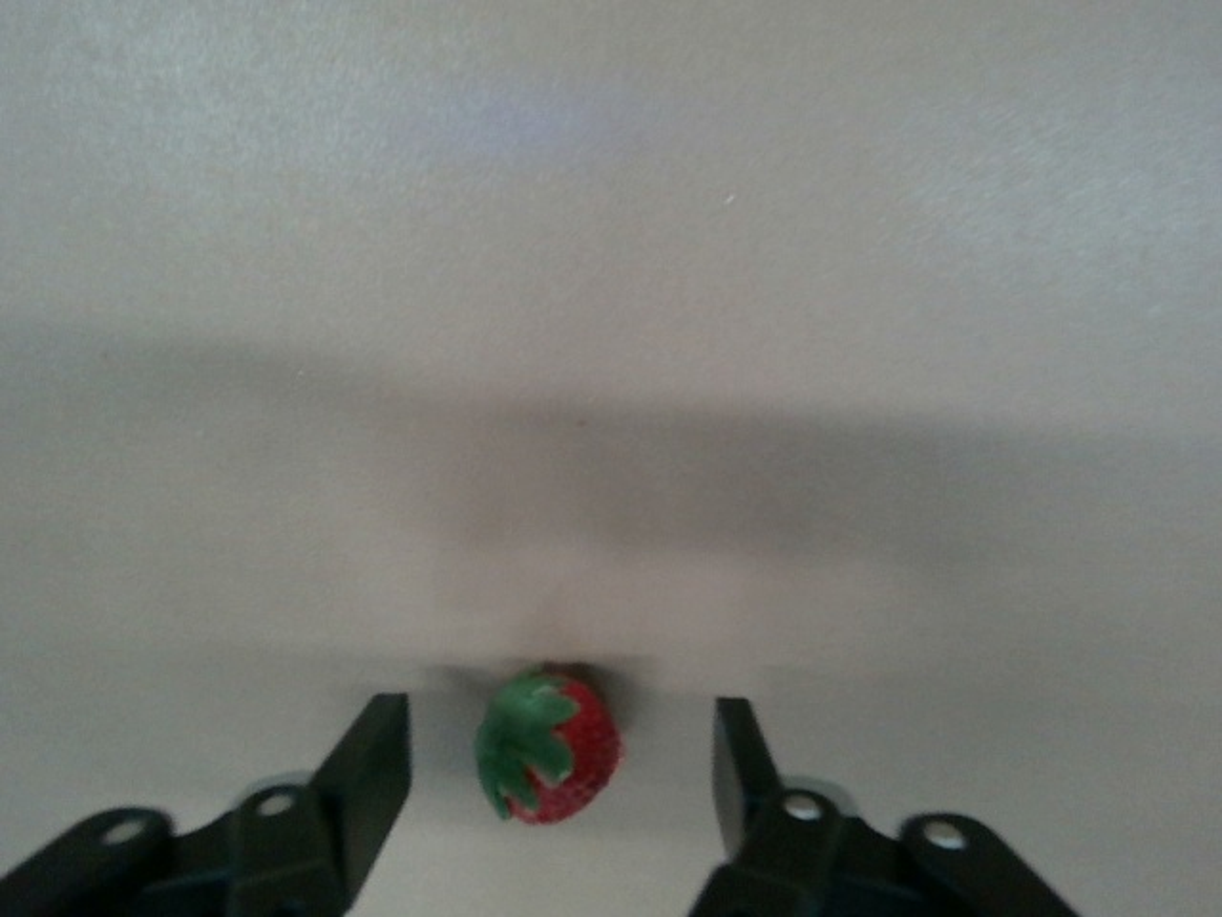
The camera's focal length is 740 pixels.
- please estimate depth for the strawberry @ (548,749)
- Roughly 149 millimetres.
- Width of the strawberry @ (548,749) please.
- About 30 millimetres across.
